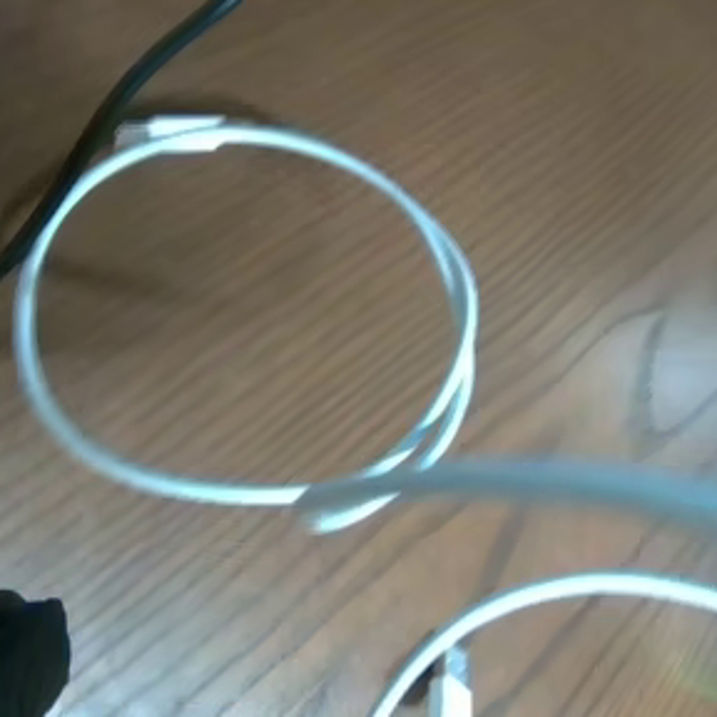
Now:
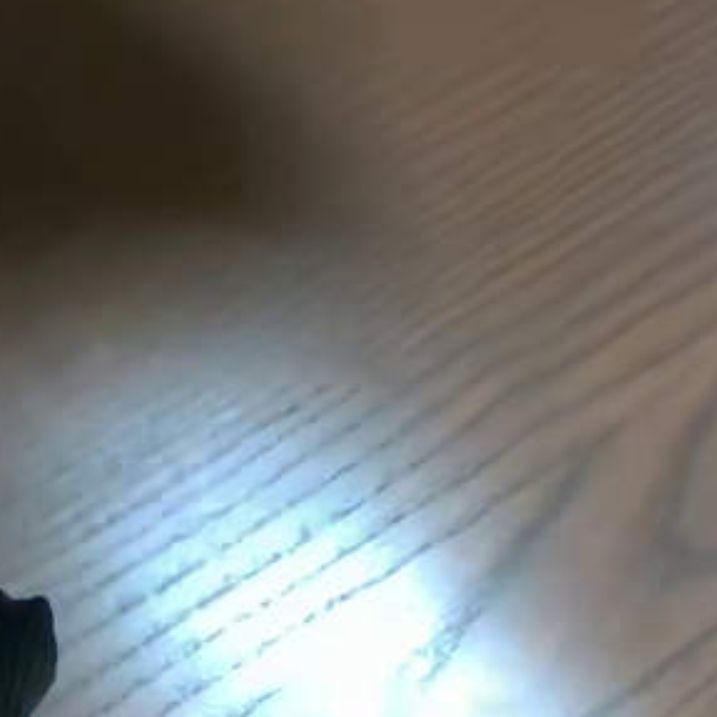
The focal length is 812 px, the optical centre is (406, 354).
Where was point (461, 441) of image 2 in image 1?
out of view
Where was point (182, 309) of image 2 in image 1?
out of view
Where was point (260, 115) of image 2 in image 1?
out of view
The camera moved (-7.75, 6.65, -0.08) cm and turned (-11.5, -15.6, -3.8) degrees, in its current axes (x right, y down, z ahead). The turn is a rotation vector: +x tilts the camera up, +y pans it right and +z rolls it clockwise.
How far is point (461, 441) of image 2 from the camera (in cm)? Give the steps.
Match in image 1: out of view, so can't triangulate
Depth ≈ 19.0 cm
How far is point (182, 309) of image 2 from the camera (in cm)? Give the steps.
Match in image 1: out of view, so can't triangulate
Depth ≈ 15.8 cm
